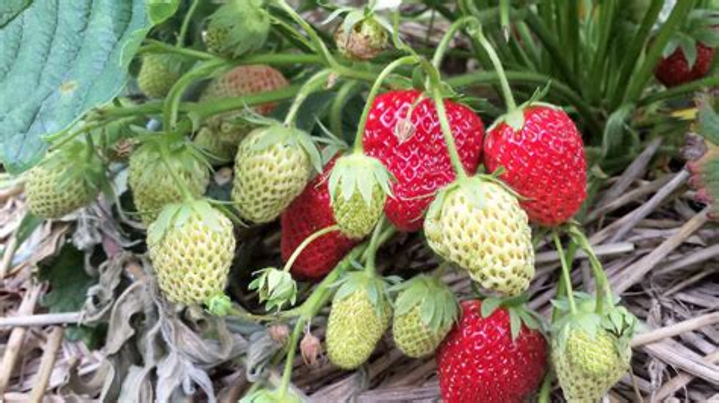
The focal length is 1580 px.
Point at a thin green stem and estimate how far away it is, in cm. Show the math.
Pixel: (443, 118)
Opposite edges: (425, 61), (460, 178)
Size in pixels = √((460 − 425)² + (178 − 61)²) = 122 px
True size ≈ 3.4 cm
Depth = focal length × true size / size in pixels = 1580 × 3.4 / 122 = 44.0 cm
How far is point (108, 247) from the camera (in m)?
0.565
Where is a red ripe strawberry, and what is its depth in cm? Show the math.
Pixel: (419, 150)
Opposite edges: (408, 231), (425, 97)
Size in pixels = √((425 − 408)² + (231 − 97)²) = 135 px
True size ≈ 3.9 cm
Depth = focal length × true size / size in pixels = 1580 × 3.9 / 135 = 45.6 cm
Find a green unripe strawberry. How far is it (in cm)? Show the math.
Pixel: (483, 234)
Opposite edges: (443, 190), (528, 285)
Size in pixels = √((528 − 443)² + (285 − 190)²) = 127 px
True size ≈ 3.4 cm
Depth = focal length × true size / size in pixels = 1580 × 3.4 / 127 = 42.3 cm
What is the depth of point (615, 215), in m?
0.546
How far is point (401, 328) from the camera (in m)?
0.459
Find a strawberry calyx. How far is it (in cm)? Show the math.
Pixel: (467, 191)
Opposite edges: (427, 211), (501, 181)
Size in pixels = √((501 − 427)² + (211 − 181)²) = 80 px
True size ≈ 2.2 cm
Depth = focal length × true size / size in pixels = 1580 × 2.2 / 80 = 43.5 cm
